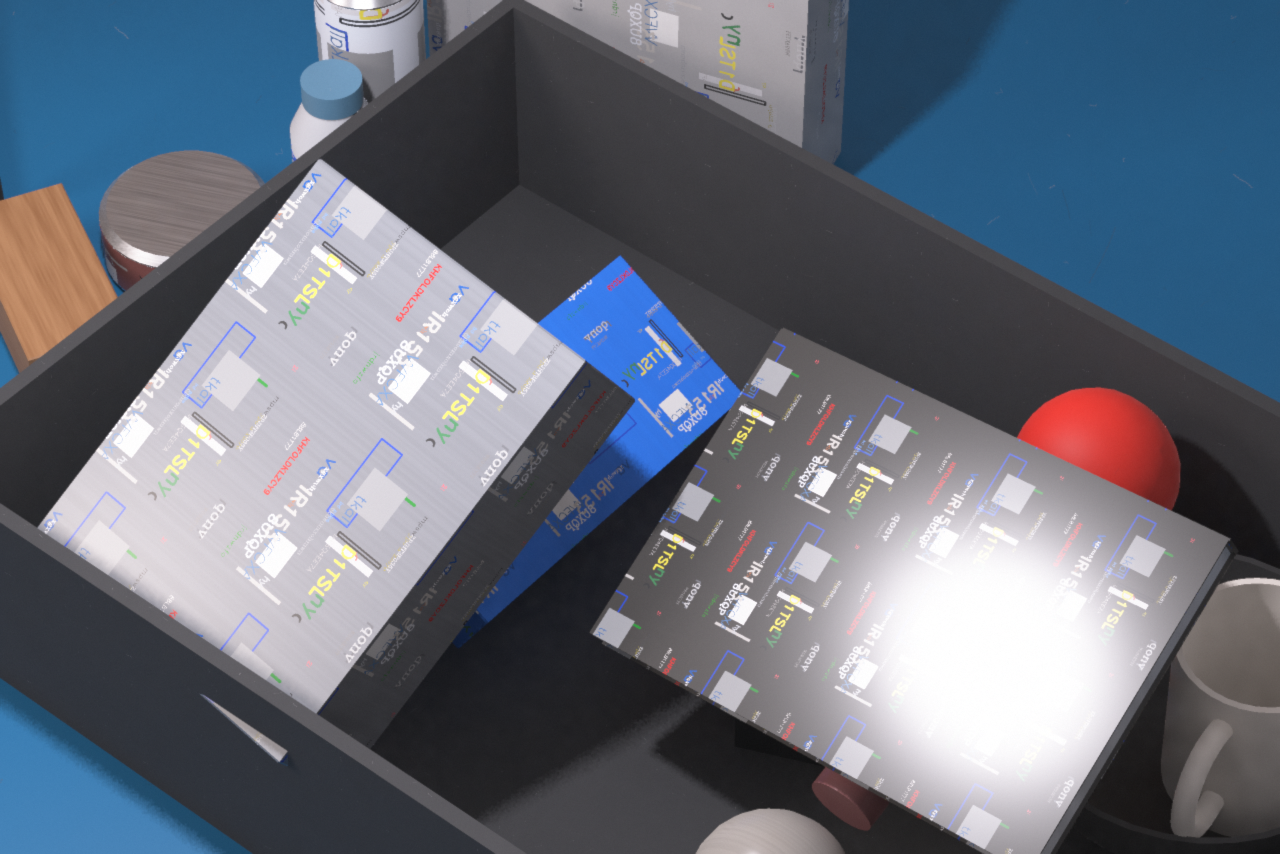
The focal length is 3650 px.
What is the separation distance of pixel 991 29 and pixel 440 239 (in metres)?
0.334

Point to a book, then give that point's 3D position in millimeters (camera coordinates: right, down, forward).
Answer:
[914,598], at (113, 70, 1496)

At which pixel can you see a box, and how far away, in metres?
[339, 459], 1.517 metres

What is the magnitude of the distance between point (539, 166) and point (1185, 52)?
35.9 cm

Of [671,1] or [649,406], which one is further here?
[671,1]

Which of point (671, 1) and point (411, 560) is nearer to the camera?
point (411, 560)

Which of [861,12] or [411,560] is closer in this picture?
[411,560]

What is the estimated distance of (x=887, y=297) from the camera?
1713 mm

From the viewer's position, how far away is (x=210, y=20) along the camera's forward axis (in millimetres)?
1949

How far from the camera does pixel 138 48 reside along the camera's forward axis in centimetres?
193.4

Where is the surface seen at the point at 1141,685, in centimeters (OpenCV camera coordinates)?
(19.8, 10.2, 144.2)

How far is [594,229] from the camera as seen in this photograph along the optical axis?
72.18 inches

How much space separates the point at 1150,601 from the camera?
1.454 meters

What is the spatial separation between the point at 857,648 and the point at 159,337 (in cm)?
37.3

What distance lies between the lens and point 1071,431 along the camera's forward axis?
5.156 feet

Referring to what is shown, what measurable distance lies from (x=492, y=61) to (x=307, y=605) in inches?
14.93

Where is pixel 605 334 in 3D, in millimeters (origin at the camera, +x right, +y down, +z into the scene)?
(-16, -42, 1667)

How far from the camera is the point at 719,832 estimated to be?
1.499 metres

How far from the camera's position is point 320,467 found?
151.9 centimetres
